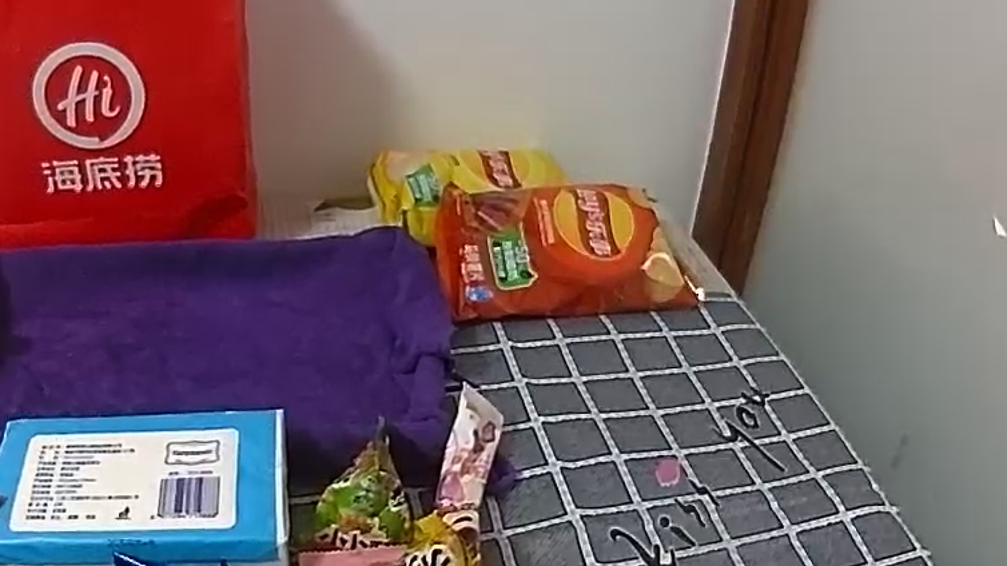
Q1. Which half of the photo should I crop off to keep the purple cloth at (333, 334), left or right?
A1. right

Q2. Of the two upright gridlines in a rule-of-thirds overlay, which one, right or left, is closer to the red paper bag at (88, 39)?
A2. left

Q3. Bucketing x into two bins where bin 0 is the right half, which does the purple cloth at (333, 334) fall in, column 1 or column 0?
A3. column 1

